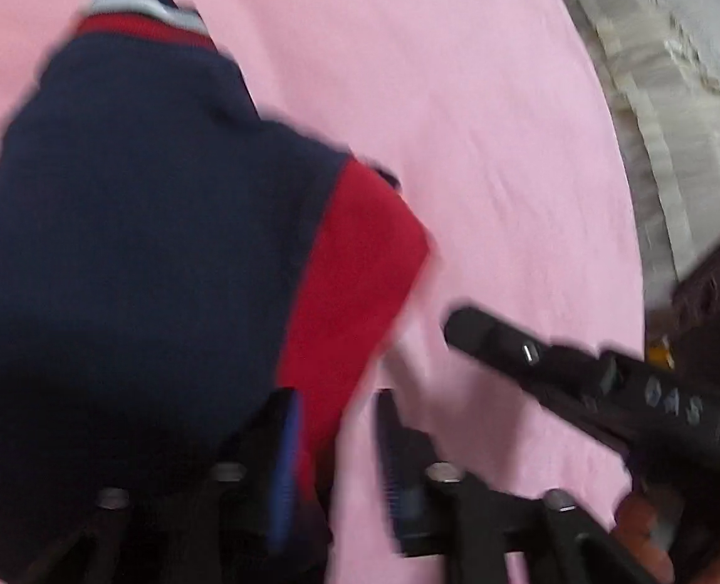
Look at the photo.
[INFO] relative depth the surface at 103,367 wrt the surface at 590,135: -46.7cm
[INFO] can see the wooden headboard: no
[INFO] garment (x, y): 130,287
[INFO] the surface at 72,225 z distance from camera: 10.6cm
